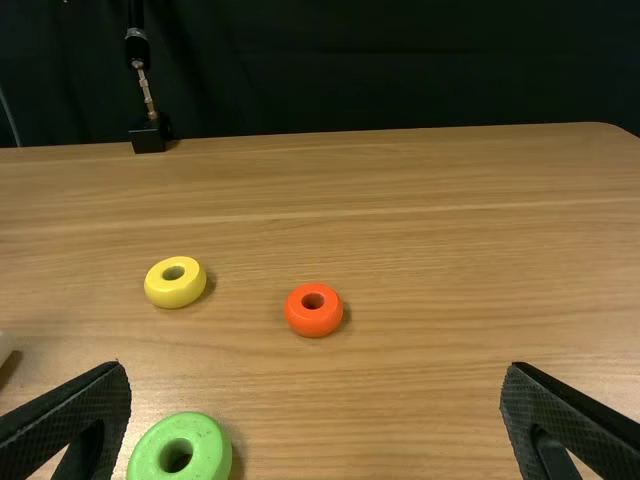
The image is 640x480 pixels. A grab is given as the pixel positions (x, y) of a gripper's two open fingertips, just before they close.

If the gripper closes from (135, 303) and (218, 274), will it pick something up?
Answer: Yes

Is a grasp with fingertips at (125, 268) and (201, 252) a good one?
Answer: No

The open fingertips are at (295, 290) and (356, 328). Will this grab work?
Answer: Yes

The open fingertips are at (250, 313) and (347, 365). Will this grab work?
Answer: No

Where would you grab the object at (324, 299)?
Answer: [[271, 319], [357, 315]]

